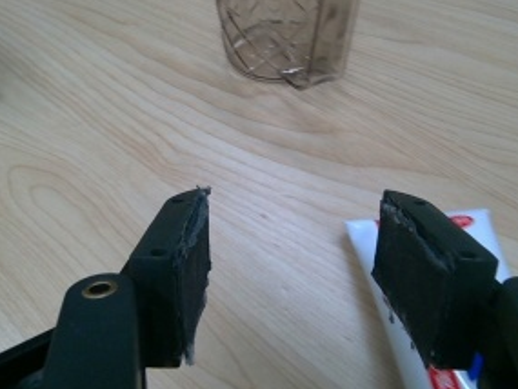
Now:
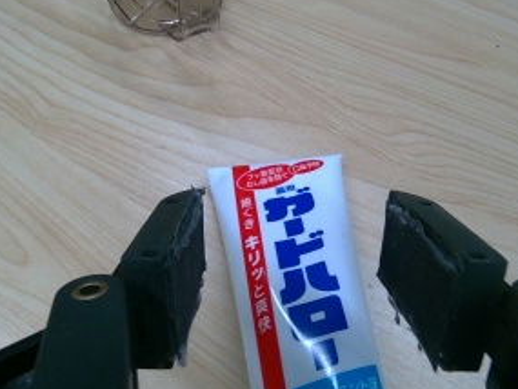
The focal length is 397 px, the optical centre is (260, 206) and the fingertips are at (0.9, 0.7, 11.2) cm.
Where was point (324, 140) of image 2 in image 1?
[459, 193]
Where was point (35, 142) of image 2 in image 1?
[164, 188]
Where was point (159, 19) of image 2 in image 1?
[279, 68]
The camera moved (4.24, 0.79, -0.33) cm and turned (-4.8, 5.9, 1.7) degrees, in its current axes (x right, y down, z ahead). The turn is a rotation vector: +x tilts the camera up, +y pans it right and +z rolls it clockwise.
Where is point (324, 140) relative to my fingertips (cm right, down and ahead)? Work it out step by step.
In image 1: (459, 193)
Lens distortion: small
With the camera's turn undone = (459, 193) rotated by (4.8, -5.9, -1.7) degrees = (410, 156)
Parallax in x = 410 - 324 = 86 px
Pixels from centre = 410 - 260 = 150 px
Depth = (focal length * move right - pixels from centre * move ahead) / parallax = (397 * 4.24 - 150 * (-0.33)) / 86 = (1683.28 - (-49.5)) / 86 = 1732.78 / 86 = 20.1 cm
Right of the camera = (x - centre x) * depth / focal length = (324 - 260) * 20.1 / 397 = 3.2 cm
Down from the camera = (y - centre y) * depth / focal length = (140 - 206) * 20.1 / 397 = -3.3 cm
From the fingertips = (right, down, depth) - fingertips = (3.2, -3.3, 20.1) - (0.9, 0.7, 11.2) = (2.3, -4.0, 8.9) cm
Between the fingers? no
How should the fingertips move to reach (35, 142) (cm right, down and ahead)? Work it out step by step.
In image 1: (164, 188)
Lens distortion: small
With the camera's turn undone = (164, 188) rotated by (4.8, -5.9, -1.7) degrees = (118, 157)
Parallax in x = 118 - 35 = 83 px
Pixels from centre = 118 - 260 = -142 px
Depth = (focal length * move right - pixels from centre * move ahead) / parallax = (397 * 4.24 - (-142) * (-0.33)) / 83 = (1683.28 - 46.86) / 83 = 1636.42 / 83 = 19.7 cm
Right of the camera = (x - centre x) * depth / focal length = (35 - 260) * 19.7 / 397 = -11.2 cm
Down from the camera = (y - centre y) * depth / focal length = (142 - 206) * 19.7 / 397 = -3.2 cm
From the fingertips = (right, down, depth) - fingertips = (-11.2, -3.2, 19.7) - (0.9, 0.7, 11.2) = (-12.1, -3.9, 8.5) cm
Between the fingers? no
